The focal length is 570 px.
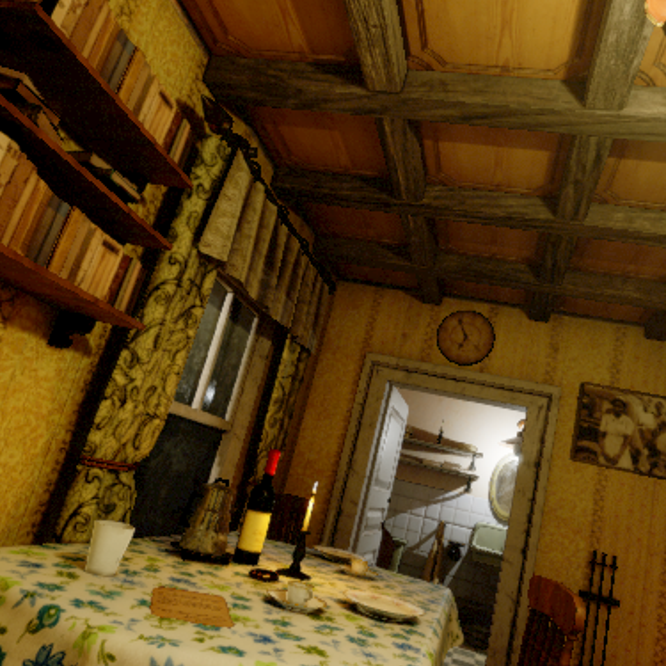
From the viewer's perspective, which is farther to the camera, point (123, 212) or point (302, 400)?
point (302, 400)

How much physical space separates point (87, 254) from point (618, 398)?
3681mm

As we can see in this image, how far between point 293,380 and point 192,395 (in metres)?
0.89

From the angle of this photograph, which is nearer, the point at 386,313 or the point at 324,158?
the point at 324,158

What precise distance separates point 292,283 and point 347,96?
122cm

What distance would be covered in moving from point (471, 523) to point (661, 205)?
15.5ft

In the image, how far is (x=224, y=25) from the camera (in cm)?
239

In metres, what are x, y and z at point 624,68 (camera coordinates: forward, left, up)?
(1.86, -0.99, 0.89)

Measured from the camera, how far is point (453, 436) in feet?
22.3

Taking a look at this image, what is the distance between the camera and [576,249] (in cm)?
333

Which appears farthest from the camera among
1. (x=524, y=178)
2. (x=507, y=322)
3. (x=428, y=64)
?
(x=507, y=322)

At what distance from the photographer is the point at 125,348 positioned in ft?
7.08

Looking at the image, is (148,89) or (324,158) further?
(324,158)

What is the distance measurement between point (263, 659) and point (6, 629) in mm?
580

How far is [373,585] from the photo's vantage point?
98.9 inches

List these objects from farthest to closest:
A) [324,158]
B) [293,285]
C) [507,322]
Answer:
[507,322] → [293,285] → [324,158]

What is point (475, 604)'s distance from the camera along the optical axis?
5990mm

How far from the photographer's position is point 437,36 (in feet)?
6.93

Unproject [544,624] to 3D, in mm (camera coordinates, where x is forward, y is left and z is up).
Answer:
(1894, -741, -1014)

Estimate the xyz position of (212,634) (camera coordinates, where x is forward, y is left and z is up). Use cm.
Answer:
(135, 28, -71)

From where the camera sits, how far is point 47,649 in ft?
4.09

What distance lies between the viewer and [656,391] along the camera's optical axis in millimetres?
3954

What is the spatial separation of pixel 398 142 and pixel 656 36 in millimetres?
1110
